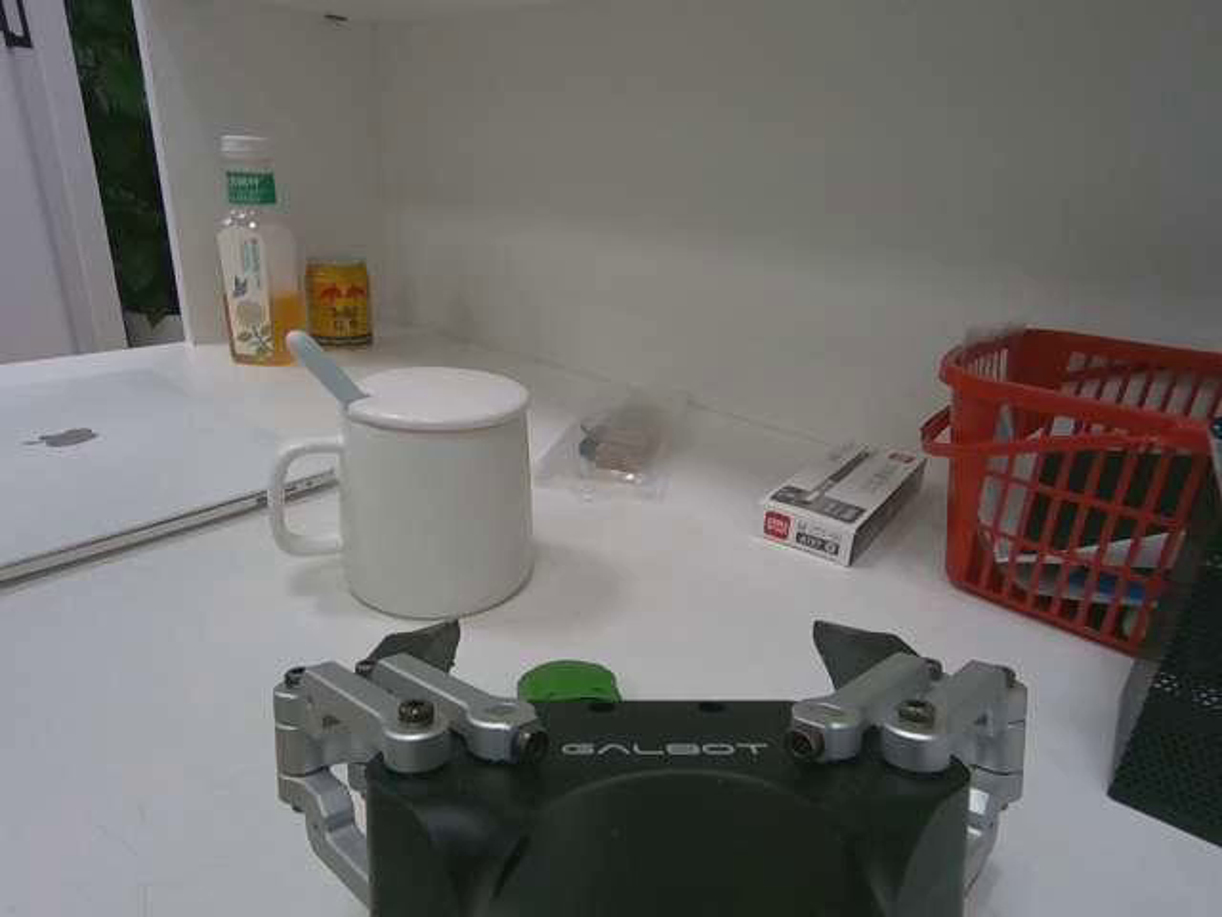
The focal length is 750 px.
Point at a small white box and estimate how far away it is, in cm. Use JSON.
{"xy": [833, 507], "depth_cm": 42.6}
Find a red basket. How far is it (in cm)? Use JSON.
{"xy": [1075, 449], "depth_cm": 31.2}
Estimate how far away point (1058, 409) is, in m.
0.318
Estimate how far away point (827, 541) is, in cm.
41.1
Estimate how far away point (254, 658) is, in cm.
30.9
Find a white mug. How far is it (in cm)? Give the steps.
Position in the image: (434, 545)
Edge pixels: (268, 492), (529, 492)
Size in the image = 529 − 268 = 261 px
True size ≈ 11.5 cm
Depth = focal length × true size ÷ size in the image = 750 × 11.5 ÷ 261 = 33.0 cm
